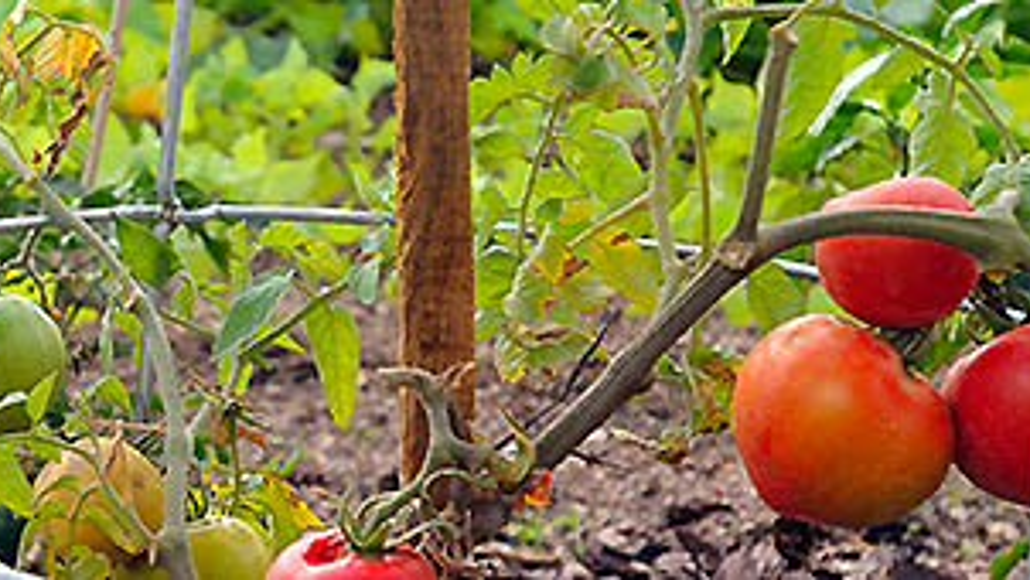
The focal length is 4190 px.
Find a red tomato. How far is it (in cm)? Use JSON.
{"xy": [837, 424], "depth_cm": 132.1}
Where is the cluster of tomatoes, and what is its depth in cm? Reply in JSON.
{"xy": [912, 428], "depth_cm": 132.8}
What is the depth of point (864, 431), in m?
1.319
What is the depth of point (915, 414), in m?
1.330
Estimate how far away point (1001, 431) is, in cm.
132.7
